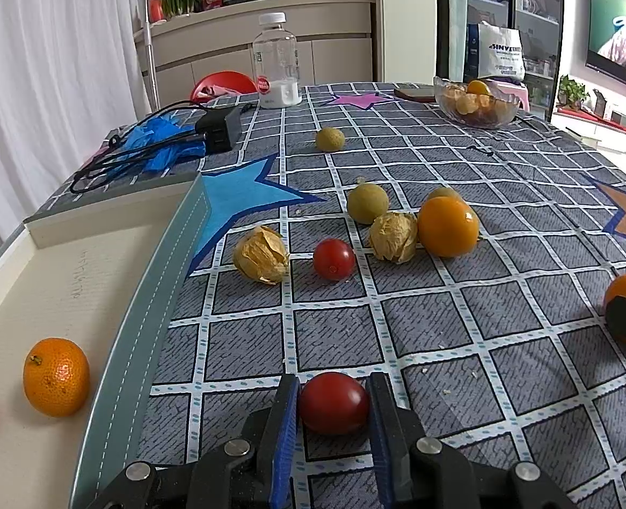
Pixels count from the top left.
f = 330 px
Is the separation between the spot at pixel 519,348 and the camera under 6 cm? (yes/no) no
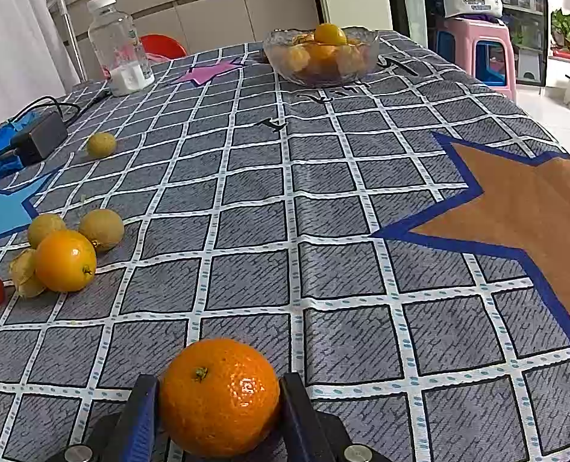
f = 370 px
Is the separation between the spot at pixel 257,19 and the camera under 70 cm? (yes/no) no
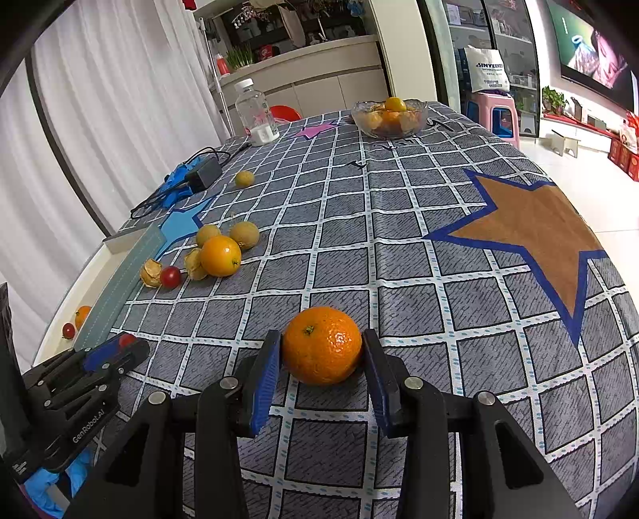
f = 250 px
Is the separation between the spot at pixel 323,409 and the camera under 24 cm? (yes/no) yes
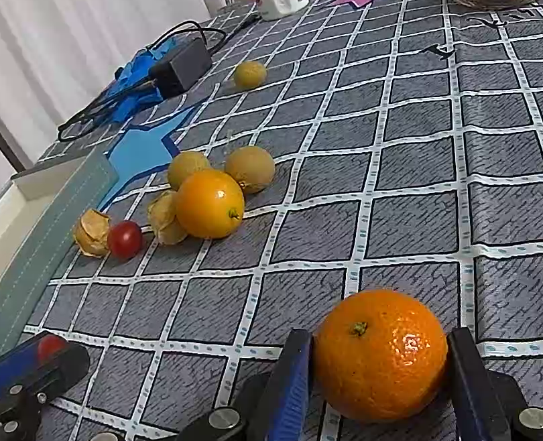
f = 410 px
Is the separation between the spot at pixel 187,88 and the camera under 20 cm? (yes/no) no
